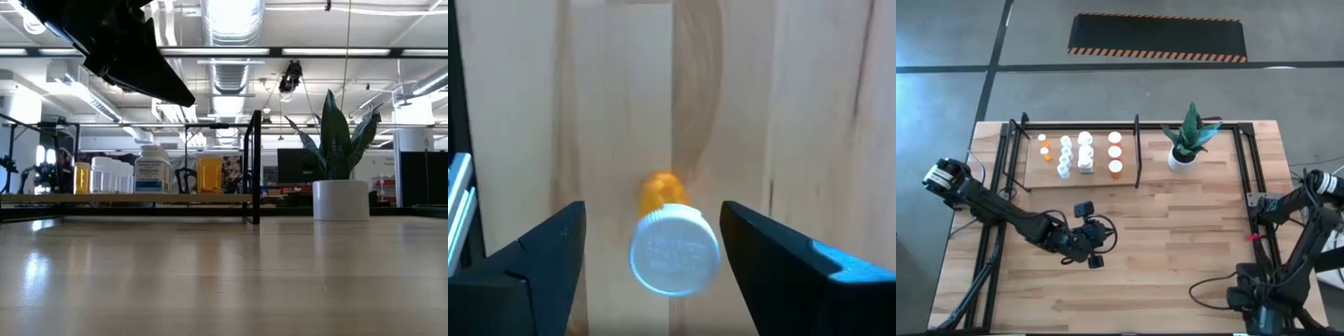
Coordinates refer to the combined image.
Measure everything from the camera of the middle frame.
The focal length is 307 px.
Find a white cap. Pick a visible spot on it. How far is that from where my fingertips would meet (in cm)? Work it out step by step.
Where the fingertips would meet: at (662, 221), depth ≈ 10.9 cm
White cap: at (676, 252), depth ≈ 8.3 cm
Ahead = object depth - fingertip depth = 8.3 - 10.9 = -2.6 cm
Right of the fingertips ≈ 0.1 cm
Down from the fingertips ≈ 0.4 cm
Total distance = √(ahead² + right² + down²) = √((-2.6)² + 0.1² + 0.4²) = 2.6 cm
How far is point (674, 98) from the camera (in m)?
0.132
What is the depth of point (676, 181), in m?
0.136
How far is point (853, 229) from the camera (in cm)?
13.8
